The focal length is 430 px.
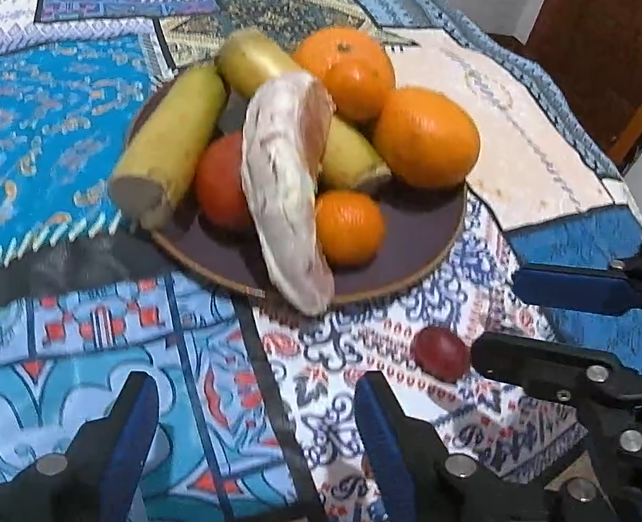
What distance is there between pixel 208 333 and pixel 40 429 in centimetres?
8.5

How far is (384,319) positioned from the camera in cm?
20.5

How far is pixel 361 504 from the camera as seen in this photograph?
14.7 centimetres

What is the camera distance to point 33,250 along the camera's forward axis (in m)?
0.181

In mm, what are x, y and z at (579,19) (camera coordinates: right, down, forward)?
(1291, -1142, 1572)

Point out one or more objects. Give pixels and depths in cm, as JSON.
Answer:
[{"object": "dark round plate", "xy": [427, 247], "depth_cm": 22.1}, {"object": "small red fruit", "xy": [442, 353], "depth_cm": 18.4}, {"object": "peeled pomelo wedge", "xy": [286, 182], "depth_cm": 15.5}]

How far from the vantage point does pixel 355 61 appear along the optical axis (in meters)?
0.210

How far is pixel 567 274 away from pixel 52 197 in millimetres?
252

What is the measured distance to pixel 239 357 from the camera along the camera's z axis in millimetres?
177

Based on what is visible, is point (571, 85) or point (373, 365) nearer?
point (373, 365)

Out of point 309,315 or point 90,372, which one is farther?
point 309,315

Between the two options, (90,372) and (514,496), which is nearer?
(514,496)

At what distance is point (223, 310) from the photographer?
0.190m

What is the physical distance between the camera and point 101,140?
0.223m

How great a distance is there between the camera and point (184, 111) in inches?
7.82

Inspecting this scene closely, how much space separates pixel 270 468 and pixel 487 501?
0.103m

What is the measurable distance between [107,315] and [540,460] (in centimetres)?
21.2

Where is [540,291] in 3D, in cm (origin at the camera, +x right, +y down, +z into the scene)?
(9.7, 1.3, 17.2)
